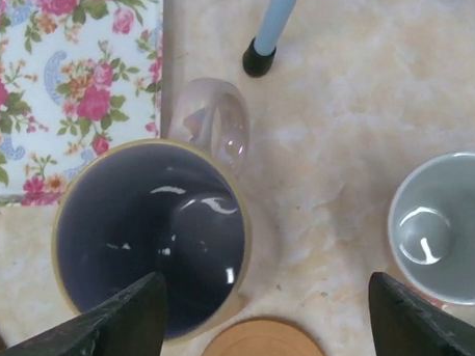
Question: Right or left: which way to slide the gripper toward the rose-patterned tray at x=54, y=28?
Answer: Left

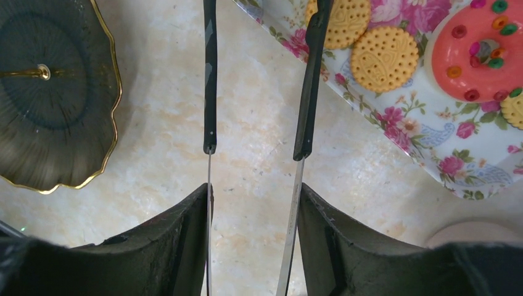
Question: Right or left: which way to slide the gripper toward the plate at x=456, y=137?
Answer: Right

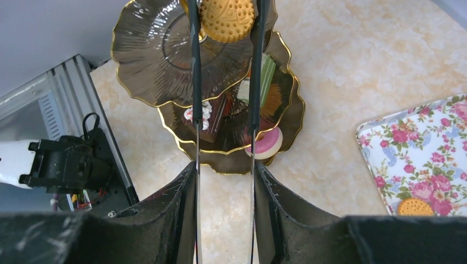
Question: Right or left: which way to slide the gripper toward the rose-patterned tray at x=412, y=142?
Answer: Right

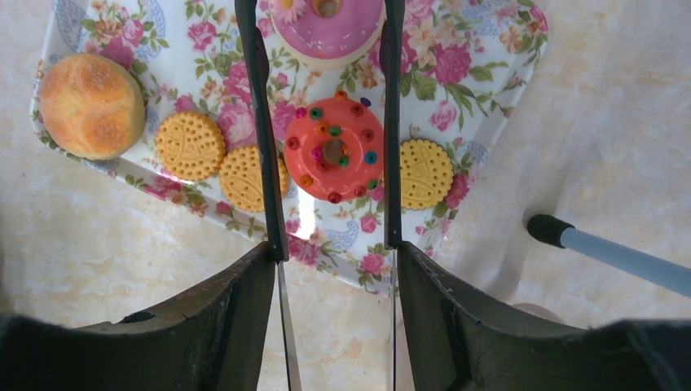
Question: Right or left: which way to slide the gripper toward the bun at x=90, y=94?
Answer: Left

